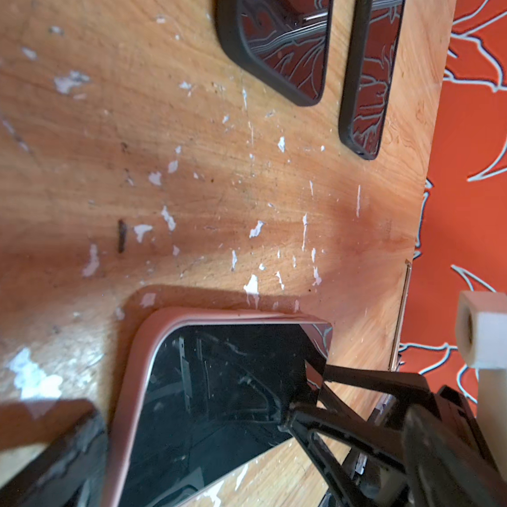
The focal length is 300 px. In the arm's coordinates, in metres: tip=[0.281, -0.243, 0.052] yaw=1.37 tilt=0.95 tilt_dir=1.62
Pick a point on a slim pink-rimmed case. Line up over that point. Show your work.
Slim pink-rimmed case: pixel (170, 318)
Going straight down, the gripper lands at: (185, 388)
Error right in the picture ≈ -0.001 m
Error up in the picture ≈ 0.026 m
Picture right, in the arm's axes = (cos(yaw), sin(yaw)) = (cos(1.37), sin(1.37)) = (0.199, 0.980)
Picture up, in the arm's axes = (-sin(yaw), cos(yaw)) = (-0.980, 0.199)
Move = error right × picture right + error up × picture up = -0.001 × (0.199, 0.980) + 0.026 × (-0.980, 0.199) = (-0.026, 0.004) m
Target = tip + move = (0.281, -0.243) + (-0.026, 0.004) = (0.255, -0.239) m
Distance to move = √((-0.026)² + 0.004²) = 0.026 m
Already lined up (within 0.02 m)? 0.026 ≥ 0.02, so no
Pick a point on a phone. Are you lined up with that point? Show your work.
Phone: pixel (221, 368)
Going straight down, the gripper lands at: (185, 388)
Error right in the picture ≈ 0.019 m
Error up in the picture ≈ -0.001 m
Picture right, in the arm's axes = (cos(yaw), sin(yaw)) = (cos(1.37), sin(1.37)) = (0.199, 0.980)
Picture up, in the arm's axes = (-sin(yaw), cos(yaw)) = (-0.980, 0.199)
Move = error right × picture right + error up × picture up = 0.019 × (0.199, 0.980) + (-0.001) × (-0.980, 0.199) = (0.005, 0.018) m
Target = tip + move = (0.281, -0.243) + (0.005, 0.018) = (0.286, -0.225) m
Distance to move = √(0.005² + 0.018²) = 0.019 m
Lined up (within 0.02 m)? 0.019 < 0.02, so yes
